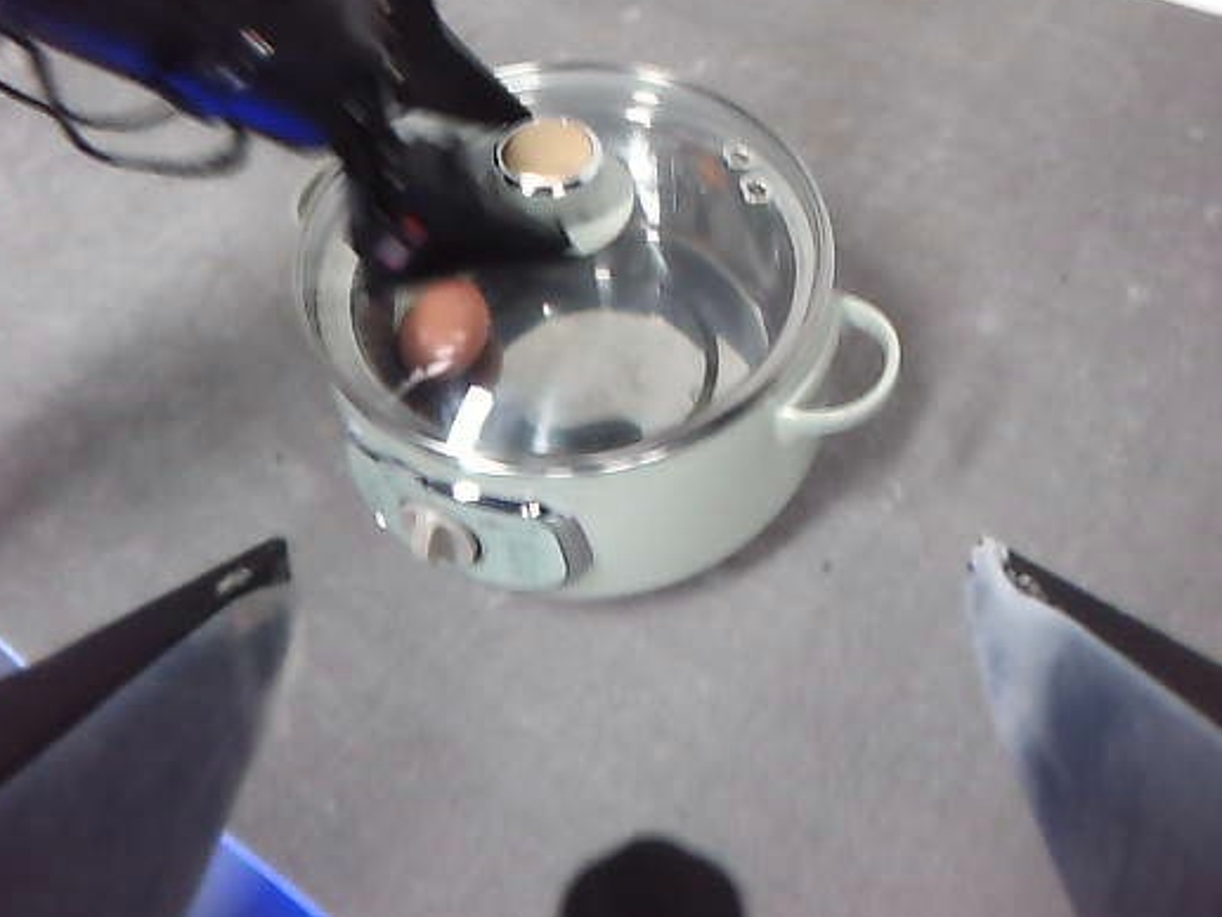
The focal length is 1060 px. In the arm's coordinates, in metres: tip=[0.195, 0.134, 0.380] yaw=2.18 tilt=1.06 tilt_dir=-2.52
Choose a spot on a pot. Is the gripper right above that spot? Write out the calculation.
Pot: at (644, 483)
Where the gripper would land: below the image
Error right in the image ≈ 0.000 m
Error up in the image ≈ 0.168 m
Image right, in the arm's axes = (cos(yaw), sin(yaw)) = (cos(2.18), sin(2.18)) = (-0.572, 0.820)
Image up, in the arm's axes = (-sin(yaw), cos(yaw)) = (-0.820, -0.572)
Move = error right × image right + error up × image up = 0.000 × (-0.572, 0.820) + 0.168 × (-0.820, -0.572) = (-0.138, -0.096) m
New position = tip + move = (0.195, 0.134) + (-0.138, -0.096) = (0.057, 0.038) m
Distance to move = √((-0.138)² + (-0.096)²) = 0.168 m
Lined up (within 0.02 m)? 0.168 ≥ 0.02, so no
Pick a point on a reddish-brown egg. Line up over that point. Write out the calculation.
Reddish-brown egg: at (447, 324)
Where the gripper would land: below the image
Error right in the image ≈ -0.099 m
Error up in the image ≈ 0.290 m
Image right, in the arm's axes = (cos(yaw), sin(yaw)) = (cos(2.18), sin(2.18)) = (-0.572, 0.820)
Image up, in the arm's axes = (-sin(yaw), cos(yaw)) = (-0.820, -0.572)
Move = error right × image right + error up × image up = -0.099 × (-0.572, 0.820) + 0.290 × (-0.820, -0.572) = (-0.181, -0.247) m
New position = tip + move = (0.195, 0.134) + (-0.181, -0.247) = (0.014, -0.113) m
Distance to move = √((-0.181)² + (-0.247)²) = 0.306 m
Lined up before moving (within 0.02 m)? 0.306 ≥ 0.02, so no
